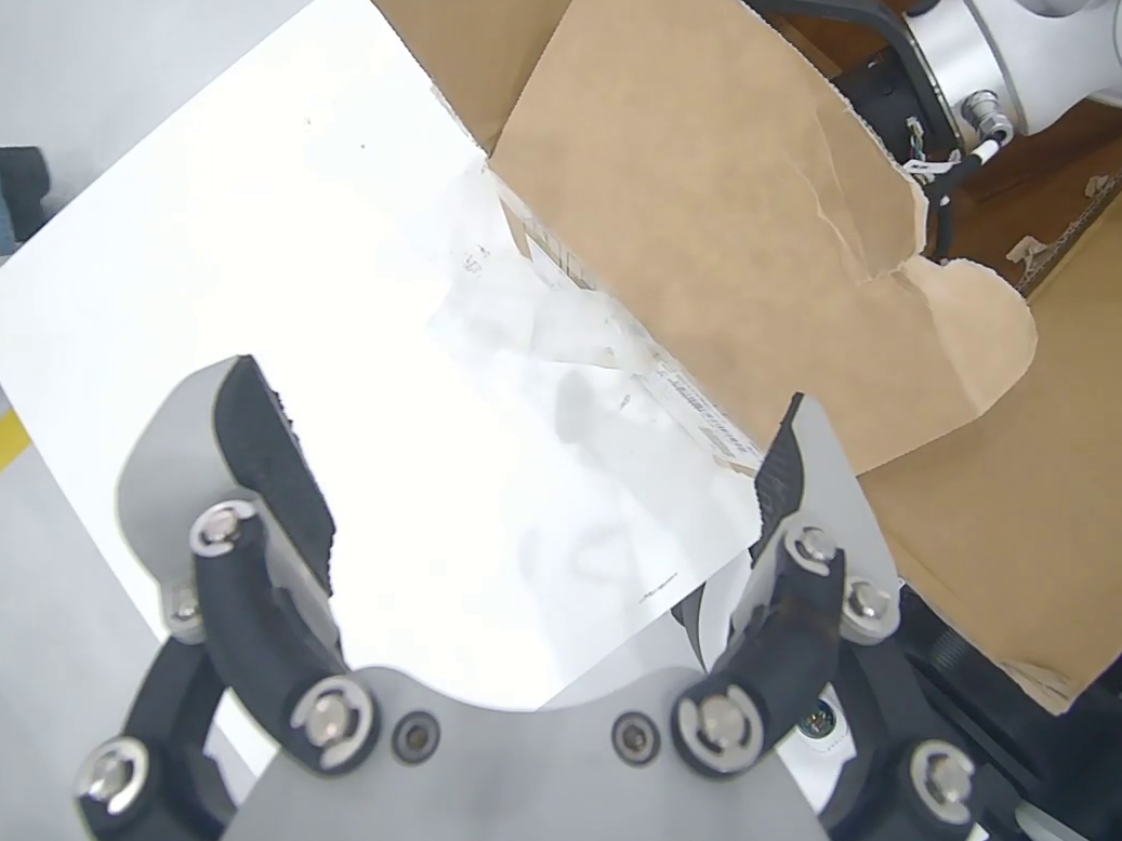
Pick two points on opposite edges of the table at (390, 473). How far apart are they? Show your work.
Actual size ≈ 59.9 cm
Edges: (129, 154), (565, 687)
Apparent size = √((565 − 129)² + (687 − 154)²) = 689 px
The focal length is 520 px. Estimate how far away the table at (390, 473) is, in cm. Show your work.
Depth = focal length × actual size ÷ apparent size = 520 × 59.9 ÷ 689 = 45.2 cm
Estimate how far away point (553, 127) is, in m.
0.24
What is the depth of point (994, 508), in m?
0.21
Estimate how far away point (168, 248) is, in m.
0.44
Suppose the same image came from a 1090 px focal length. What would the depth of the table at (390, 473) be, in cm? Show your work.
Depth = focal length × actual size ÷ apparent size = 1090 × 59.9 ÷ 689 = 94.8 cm
